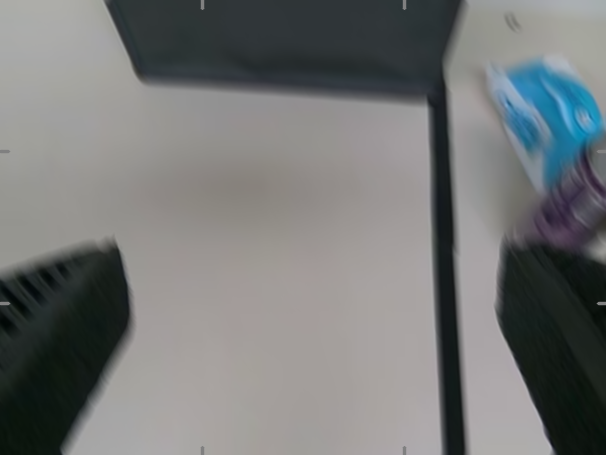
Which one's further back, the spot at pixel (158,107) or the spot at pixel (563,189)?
spot at pixel (158,107)
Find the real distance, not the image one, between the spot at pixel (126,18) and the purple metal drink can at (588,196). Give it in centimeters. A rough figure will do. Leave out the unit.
39
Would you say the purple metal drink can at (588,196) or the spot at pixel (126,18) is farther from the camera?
spot at pixel (126,18)
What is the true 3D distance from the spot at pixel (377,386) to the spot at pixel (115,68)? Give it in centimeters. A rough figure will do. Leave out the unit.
39
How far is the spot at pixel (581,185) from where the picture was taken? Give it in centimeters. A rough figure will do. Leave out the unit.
33
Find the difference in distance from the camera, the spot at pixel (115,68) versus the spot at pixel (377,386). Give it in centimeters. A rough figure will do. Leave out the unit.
13
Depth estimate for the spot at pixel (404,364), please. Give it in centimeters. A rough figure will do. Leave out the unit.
42
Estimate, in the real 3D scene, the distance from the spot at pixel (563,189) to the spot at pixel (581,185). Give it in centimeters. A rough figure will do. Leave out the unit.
2
